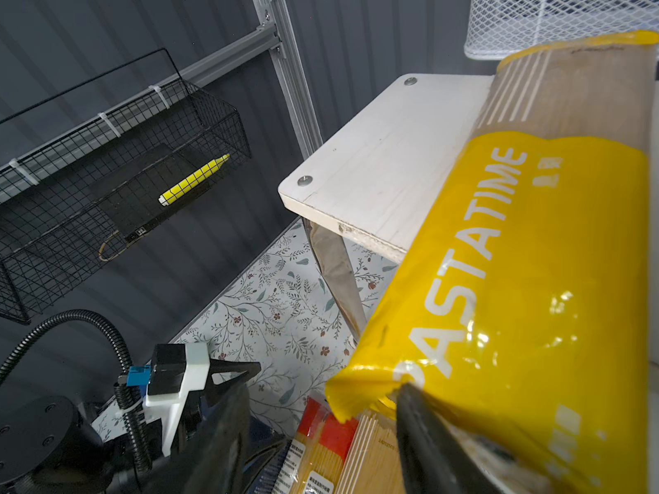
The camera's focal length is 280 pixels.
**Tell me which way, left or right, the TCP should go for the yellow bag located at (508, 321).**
Looks like right.

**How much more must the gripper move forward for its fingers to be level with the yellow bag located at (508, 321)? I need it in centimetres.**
Around 0.8 centimetres forward.

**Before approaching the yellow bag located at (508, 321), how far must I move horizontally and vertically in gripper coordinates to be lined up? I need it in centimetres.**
Move the gripper 6.2 centimetres right and 2.4 centimetres up.

